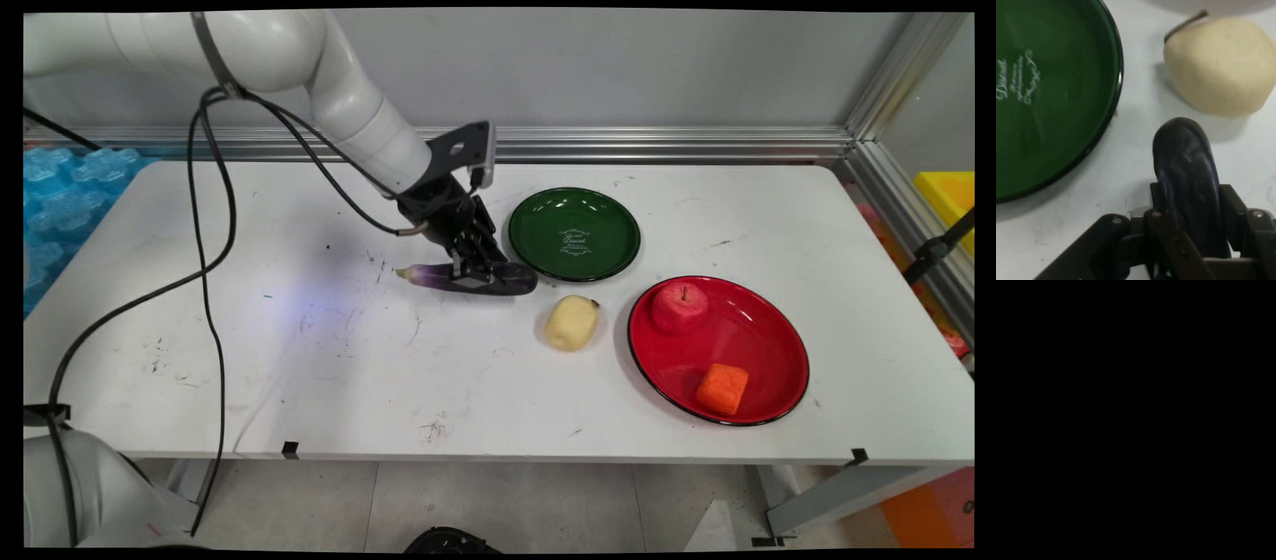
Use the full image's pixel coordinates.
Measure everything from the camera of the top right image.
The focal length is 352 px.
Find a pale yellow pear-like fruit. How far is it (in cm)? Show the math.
Location: (1223, 64)
Opposite edges: (1211, 113), (1230, 16)
Apparent span = √((1230 - 1211)² + (113 - 16)²) = 99 px
Actual span ≈ 7.2 cm
Distance from the camera = focal length · actual span / apparent span = 352 · 7.2 / 99 = 25.6 cm
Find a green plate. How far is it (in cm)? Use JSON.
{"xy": [1028, 99], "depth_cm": 30.6}
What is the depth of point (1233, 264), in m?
0.109
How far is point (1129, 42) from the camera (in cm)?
32.1
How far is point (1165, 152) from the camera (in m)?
0.182
